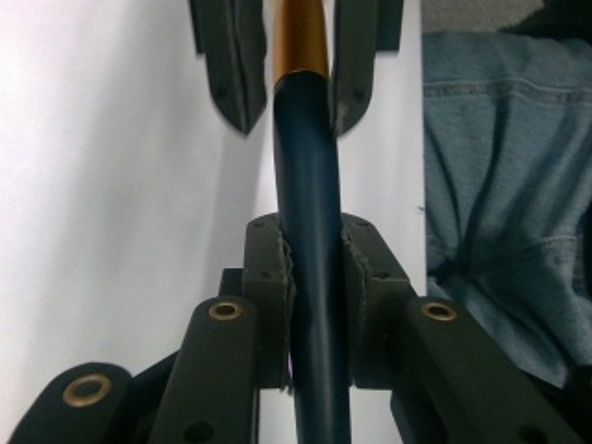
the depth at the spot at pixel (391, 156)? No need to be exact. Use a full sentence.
Along the camera's viewing axis, the spot at pixel (391, 156) is 19 centimetres out.
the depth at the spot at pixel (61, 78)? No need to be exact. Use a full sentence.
Along the camera's viewing axis, the spot at pixel (61, 78) is 19 centimetres out.
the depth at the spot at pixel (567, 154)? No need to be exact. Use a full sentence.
Along the camera's viewing axis, the spot at pixel (567, 154) is 27 centimetres out.
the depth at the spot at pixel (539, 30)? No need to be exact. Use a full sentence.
Along the camera's viewing axis, the spot at pixel (539, 30) is 34 centimetres out.
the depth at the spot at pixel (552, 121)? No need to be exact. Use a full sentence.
Along the camera's viewing axis, the spot at pixel (552, 121) is 28 centimetres out.
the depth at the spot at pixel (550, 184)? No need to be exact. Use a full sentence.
Along the camera's viewing axis, the spot at pixel (550, 184) is 27 centimetres out.
